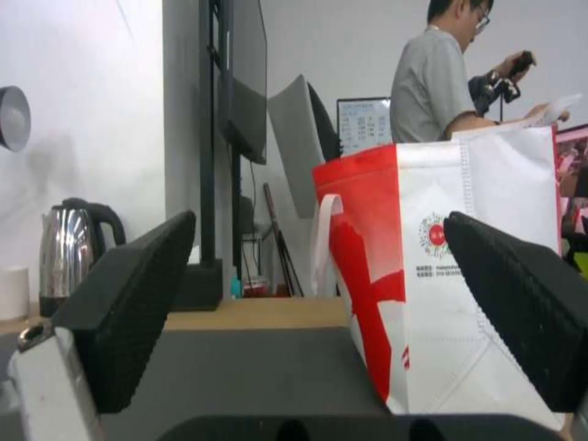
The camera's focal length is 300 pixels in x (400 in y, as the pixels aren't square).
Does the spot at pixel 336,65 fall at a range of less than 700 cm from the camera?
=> Yes.
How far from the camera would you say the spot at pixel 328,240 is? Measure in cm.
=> Close to 44.6 cm.
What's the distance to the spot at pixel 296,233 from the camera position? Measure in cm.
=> Its depth is about 308.1 cm.
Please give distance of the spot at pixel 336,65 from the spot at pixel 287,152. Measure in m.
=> It's about 1.272 m.
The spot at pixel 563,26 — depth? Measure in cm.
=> Estimated at 270.9 cm.
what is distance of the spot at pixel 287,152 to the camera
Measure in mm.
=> Estimated at 2031 mm.
